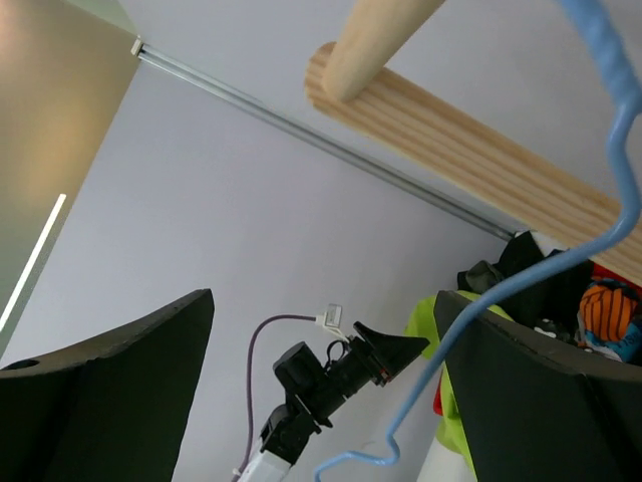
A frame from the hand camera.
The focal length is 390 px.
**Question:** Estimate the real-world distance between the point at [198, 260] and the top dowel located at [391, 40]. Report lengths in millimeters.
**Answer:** 732 mm

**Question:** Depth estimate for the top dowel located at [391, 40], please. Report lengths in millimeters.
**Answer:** Estimated at 168 mm.

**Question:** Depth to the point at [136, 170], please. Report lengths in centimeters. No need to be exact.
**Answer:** About 78 cm from the camera.

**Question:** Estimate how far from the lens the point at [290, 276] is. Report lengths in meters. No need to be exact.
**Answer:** The point at [290, 276] sits about 0.87 m away.

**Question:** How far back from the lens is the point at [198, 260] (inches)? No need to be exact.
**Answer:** It's about 32 in away.

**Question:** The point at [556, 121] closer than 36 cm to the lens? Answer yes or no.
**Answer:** No

